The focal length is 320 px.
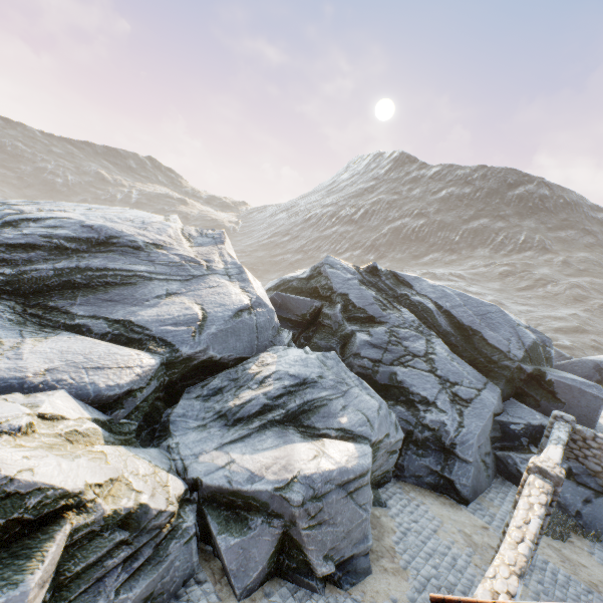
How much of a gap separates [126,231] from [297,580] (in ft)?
43.7

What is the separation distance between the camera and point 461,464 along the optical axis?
11.0m

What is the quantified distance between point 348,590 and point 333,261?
47.3 feet

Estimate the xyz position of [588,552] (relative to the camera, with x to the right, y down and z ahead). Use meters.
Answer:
(8.98, 7.86, 9.94)

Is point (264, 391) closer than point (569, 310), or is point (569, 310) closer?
point (264, 391)

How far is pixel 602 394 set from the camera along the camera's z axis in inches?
548

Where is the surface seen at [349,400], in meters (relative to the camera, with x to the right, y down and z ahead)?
(1.56, 3.22, 10.31)

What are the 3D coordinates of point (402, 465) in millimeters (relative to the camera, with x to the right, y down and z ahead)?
(3652, 5902, 11479)

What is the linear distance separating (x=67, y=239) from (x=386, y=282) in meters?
15.0

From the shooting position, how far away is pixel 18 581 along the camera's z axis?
365 cm

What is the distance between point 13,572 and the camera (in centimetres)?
375

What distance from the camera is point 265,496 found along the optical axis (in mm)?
6862

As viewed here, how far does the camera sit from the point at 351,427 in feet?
30.2

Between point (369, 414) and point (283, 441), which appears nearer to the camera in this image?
point (283, 441)

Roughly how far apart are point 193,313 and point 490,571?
32.3 ft

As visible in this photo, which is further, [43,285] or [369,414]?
[43,285]

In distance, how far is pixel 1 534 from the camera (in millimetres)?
4048

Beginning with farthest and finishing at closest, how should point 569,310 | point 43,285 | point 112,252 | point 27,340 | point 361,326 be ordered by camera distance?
point 569,310, point 361,326, point 112,252, point 43,285, point 27,340

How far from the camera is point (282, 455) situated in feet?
26.0

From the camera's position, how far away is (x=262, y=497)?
22.6 feet

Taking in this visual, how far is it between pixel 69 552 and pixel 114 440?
9.06 feet

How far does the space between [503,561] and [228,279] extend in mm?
12076

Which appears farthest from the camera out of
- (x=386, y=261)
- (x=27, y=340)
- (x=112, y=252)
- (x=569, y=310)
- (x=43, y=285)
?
(x=386, y=261)
